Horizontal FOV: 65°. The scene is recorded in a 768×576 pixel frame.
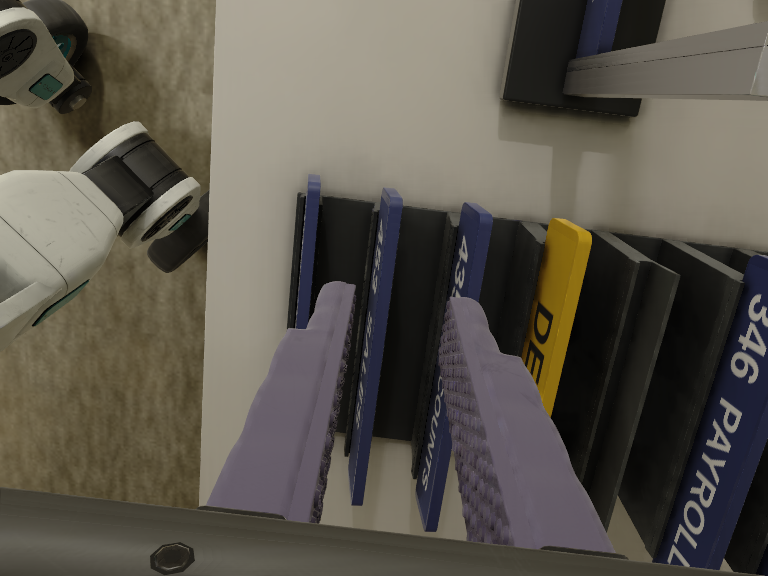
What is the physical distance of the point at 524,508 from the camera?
10.1 cm

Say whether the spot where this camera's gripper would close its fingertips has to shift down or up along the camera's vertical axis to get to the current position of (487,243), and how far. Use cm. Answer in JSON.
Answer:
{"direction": "up", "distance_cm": 3.8}

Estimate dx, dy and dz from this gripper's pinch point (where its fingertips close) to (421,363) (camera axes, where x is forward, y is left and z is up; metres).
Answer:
(0.262, -0.024, -0.047)

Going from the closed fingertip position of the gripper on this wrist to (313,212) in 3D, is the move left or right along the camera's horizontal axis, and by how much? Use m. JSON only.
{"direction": "left", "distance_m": 0.049}

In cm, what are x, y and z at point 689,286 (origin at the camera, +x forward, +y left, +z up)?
(38.9, -19.6, 0.1)

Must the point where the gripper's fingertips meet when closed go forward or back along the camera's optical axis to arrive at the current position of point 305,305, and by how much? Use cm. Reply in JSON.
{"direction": "forward", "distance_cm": 19.4}

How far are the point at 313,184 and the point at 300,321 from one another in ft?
0.301

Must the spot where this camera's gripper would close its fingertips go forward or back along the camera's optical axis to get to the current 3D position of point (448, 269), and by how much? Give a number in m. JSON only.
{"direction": "forward", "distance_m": 0.185}

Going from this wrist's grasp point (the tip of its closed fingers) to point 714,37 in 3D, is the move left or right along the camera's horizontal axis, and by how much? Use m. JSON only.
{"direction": "right", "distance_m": 0.108}

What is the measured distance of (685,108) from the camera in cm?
41.1

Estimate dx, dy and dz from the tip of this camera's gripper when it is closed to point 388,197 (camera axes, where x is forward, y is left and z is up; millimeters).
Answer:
(161, 2, 67)

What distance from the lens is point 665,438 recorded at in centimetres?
39.5

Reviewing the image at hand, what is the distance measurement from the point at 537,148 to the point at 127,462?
50.81 inches

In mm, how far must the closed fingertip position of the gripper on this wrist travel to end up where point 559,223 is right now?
183

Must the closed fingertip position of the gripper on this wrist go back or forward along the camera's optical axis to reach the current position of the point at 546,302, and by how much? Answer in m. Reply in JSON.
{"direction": "forward", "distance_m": 0.155}

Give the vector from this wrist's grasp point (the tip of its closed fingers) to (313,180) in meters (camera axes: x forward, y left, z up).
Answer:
(0.178, 0.050, 0.081)

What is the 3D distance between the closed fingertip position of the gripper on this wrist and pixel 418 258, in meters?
0.239

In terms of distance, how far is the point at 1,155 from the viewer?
3.871ft

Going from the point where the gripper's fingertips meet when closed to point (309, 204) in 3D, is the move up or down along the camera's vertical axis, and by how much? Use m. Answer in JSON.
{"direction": "up", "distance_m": 0.064}

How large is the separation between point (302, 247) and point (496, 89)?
0.556ft
